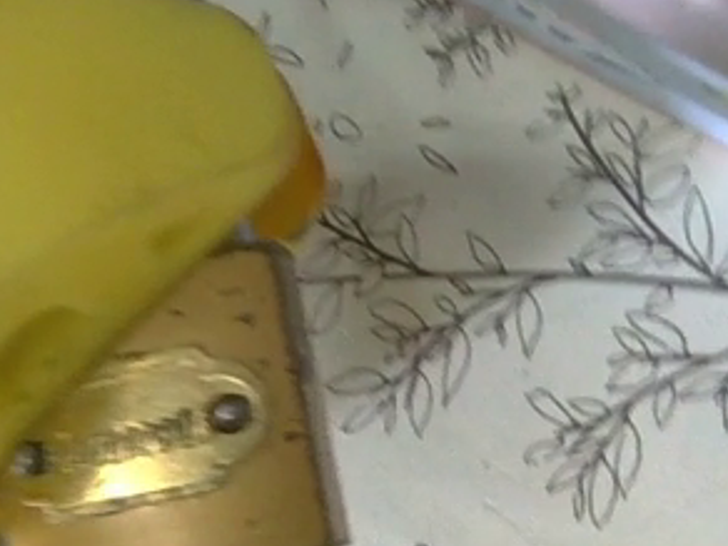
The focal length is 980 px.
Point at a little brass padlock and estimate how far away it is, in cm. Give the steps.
Pixel: (180, 427)
Endpoints: (16, 449), (317, 391)
Span in pixels = sqrt((317 - 16)**2 + (449 - 391)**2) = 307 px
Physical span ~ 2.5 cm
Depth = focal length * physical span / span in pixels = 980 * 2.5 / 307 = 8.0 cm
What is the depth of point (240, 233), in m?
0.081
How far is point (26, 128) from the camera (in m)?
0.068
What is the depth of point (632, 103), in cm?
10.7
